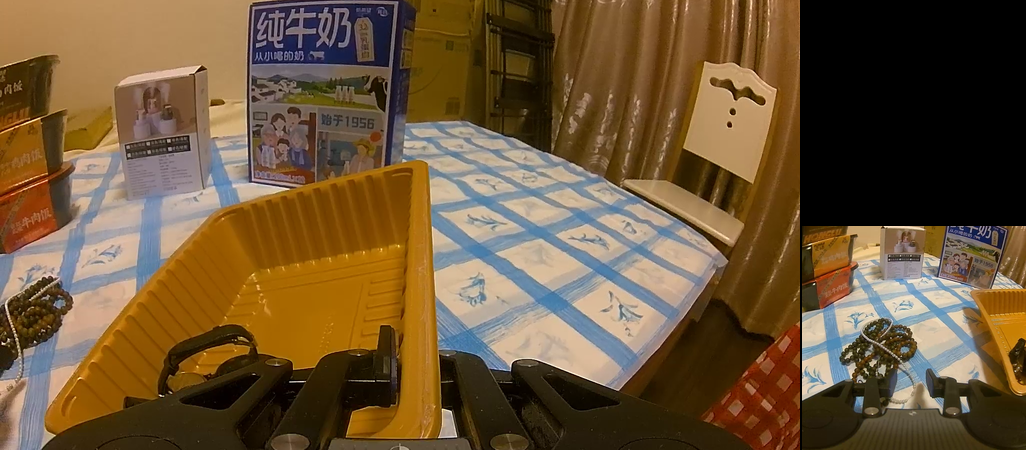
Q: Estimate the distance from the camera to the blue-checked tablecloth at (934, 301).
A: Around 353 mm.
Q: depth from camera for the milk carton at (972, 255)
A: Around 408 mm.
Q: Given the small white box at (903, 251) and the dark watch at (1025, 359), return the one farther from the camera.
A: The small white box.
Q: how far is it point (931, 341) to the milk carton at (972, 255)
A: Around 391 mm.
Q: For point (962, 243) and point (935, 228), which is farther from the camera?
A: Point (935, 228).
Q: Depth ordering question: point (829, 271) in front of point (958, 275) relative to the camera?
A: Yes.
